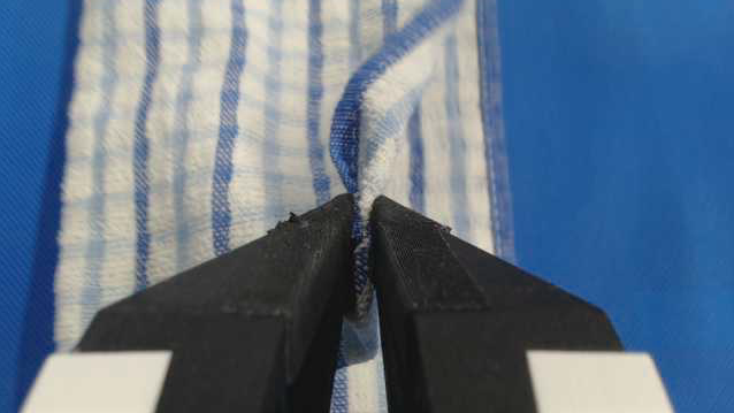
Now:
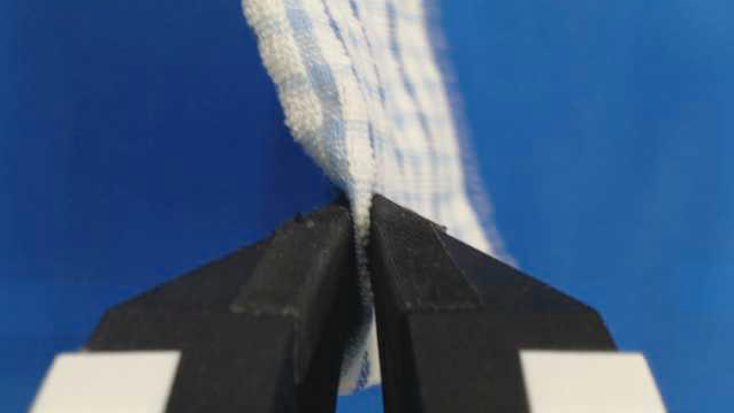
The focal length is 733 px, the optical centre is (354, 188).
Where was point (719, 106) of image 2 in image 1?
[648, 126]
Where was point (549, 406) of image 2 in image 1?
on the gripper
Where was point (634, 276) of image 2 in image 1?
hidden
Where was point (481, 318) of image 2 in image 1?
on the gripper
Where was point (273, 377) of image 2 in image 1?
on the gripper
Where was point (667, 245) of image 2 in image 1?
[607, 280]
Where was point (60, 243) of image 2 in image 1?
out of view
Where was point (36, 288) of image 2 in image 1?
out of view
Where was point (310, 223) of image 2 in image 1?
on the gripper
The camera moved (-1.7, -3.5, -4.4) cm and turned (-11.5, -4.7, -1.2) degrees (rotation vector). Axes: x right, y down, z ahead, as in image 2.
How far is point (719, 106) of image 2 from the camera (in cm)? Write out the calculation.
Same point in image 1: (648, 126)
Lens distortion: small
Corrected for the turn = (648, 126) rotated by (11.5, 4.7, 1.2) degrees = (737, -25)
Disparity in y = -25 - 106 = -131 px
Pixels from centre = -25 - 188 = -213 px
Depth = (focal length * move down - pixels from centre * move ahead) / disparity = (733 * (-3.5) - (-213) * (-4.4)) / (-131) = (-2565.5 - 937.2) / (-131) = -3502.7 / (-131) = 26.7 cm
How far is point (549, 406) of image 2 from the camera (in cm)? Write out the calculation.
Same point in image 1: it moves with the camera, so can't triangulate
Depth ~ 7.0 cm
